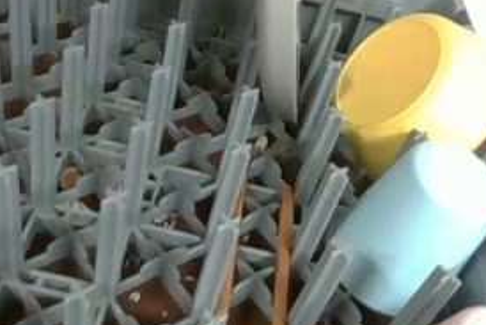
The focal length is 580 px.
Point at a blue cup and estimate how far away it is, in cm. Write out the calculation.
Position in the image: (421, 221)
Endpoints: (352, 294), (479, 160)
Size in the image = √((479 − 352)² + (294 − 160)²) = 185 px
Physical size ≈ 10.0 cm
Depth = focal length × physical size / size in the image = 580 × 10.0 / 185 = 31.4 cm
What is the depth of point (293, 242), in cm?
35.2
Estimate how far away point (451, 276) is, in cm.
26.6
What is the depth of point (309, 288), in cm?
28.3
